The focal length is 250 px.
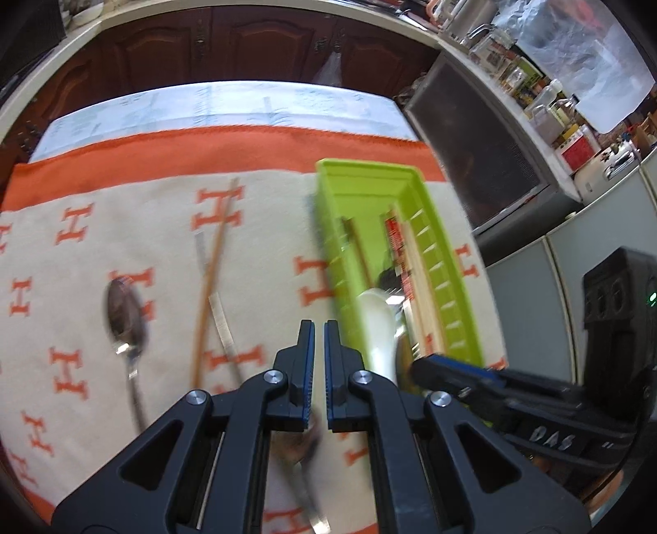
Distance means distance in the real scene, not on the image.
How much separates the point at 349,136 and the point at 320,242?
0.164 m

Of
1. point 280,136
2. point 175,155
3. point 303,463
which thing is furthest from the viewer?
point 280,136

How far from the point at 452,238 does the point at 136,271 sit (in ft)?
1.084

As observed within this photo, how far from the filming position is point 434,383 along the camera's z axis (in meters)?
0.124

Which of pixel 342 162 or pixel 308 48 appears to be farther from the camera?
pixel 308 48

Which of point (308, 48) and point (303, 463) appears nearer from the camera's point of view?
point (303, 463)

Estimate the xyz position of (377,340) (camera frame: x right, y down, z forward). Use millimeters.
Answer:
(43, 64, 187)

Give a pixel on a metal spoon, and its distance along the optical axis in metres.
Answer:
(123,316), 0.139 metres

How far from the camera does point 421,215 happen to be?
0.796 feet

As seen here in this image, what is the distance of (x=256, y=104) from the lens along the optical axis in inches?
11.38

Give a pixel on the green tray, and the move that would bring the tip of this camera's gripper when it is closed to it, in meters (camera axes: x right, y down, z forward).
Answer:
(448, 263), offset (0.117, -0.030, 0.084)

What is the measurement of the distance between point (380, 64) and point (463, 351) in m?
0.850

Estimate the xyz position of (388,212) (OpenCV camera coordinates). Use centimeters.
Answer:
(7.1, -4.9, 26.0)

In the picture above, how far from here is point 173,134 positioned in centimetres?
22.8

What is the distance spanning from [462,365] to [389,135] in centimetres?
32.8

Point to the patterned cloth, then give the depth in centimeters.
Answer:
(263, 230), 21.5 centimeters

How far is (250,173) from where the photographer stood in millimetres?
234

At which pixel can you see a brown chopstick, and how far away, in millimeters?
(212, 279), 186 millimeters

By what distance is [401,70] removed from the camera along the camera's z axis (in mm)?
662

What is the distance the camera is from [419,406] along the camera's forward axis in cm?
6.3

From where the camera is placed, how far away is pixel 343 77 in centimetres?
66.9
